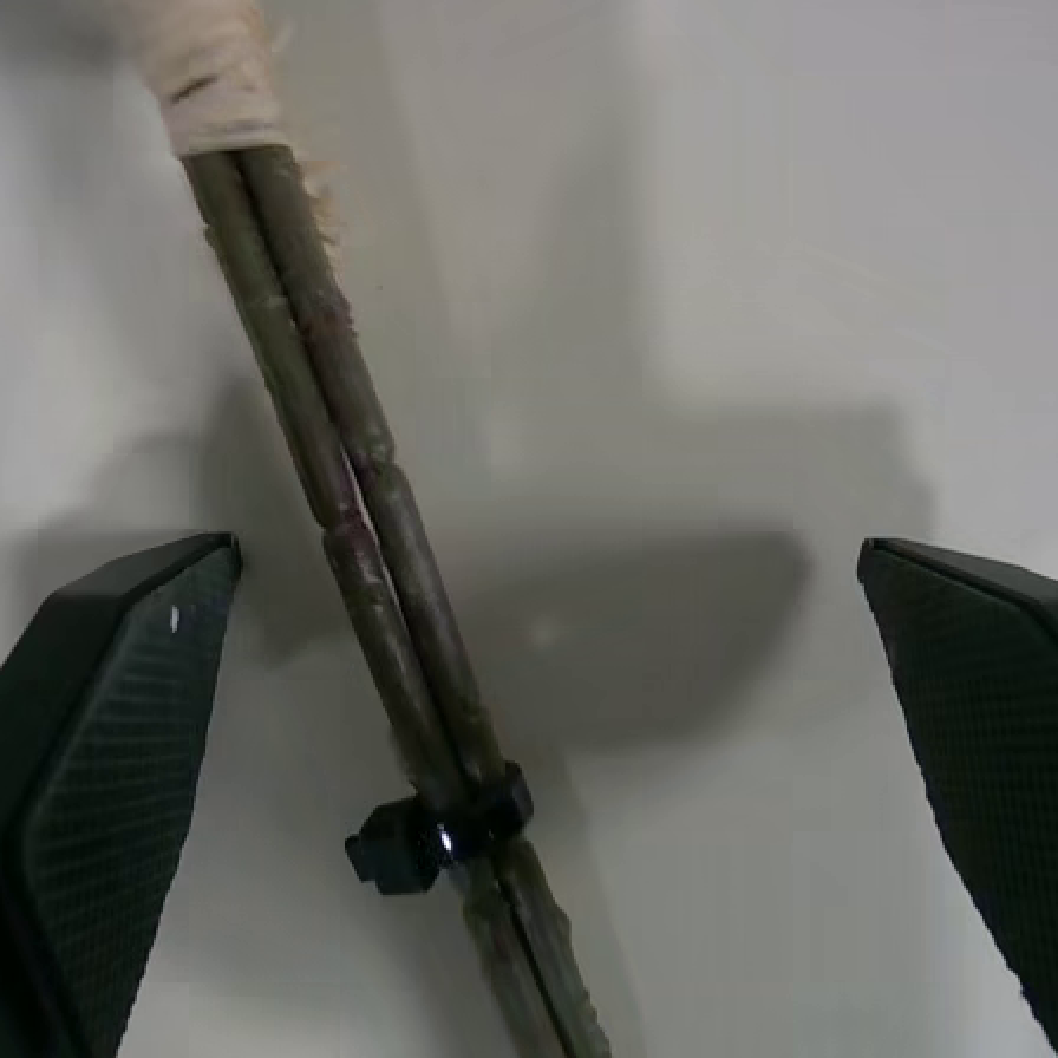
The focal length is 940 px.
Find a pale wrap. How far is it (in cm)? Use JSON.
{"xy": [211, 46], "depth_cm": 8.1}
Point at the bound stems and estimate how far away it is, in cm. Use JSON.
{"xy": [355, 518], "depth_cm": 8.7}
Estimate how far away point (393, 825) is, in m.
0.095
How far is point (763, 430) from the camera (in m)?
0.110
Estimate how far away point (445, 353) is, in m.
0.107
